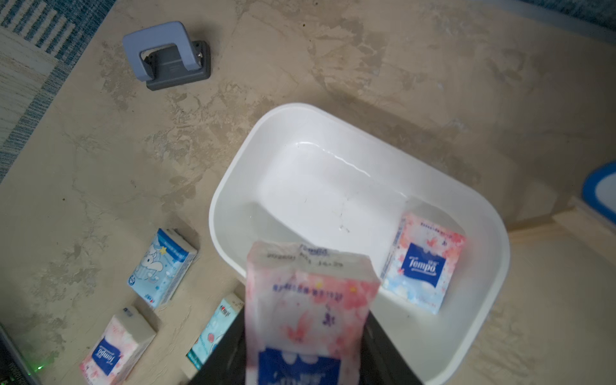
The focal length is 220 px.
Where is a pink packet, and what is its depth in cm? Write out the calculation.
Location: (311, 287)
Endpoints: (245, 312), (366, 317)
Span in the image = sqrt((366 - 245)^2 + (317 - 312)^2) = 121 px
True span: about 3.9 cm
Depth = focal length * true span / span in the image = 220 * 3.9 / 121 = 7.1 cm
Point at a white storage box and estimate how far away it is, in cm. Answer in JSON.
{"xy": [319, 185], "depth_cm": 26.4}
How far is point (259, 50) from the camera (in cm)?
31.7
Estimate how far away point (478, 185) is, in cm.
23.4
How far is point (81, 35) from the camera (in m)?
0.42
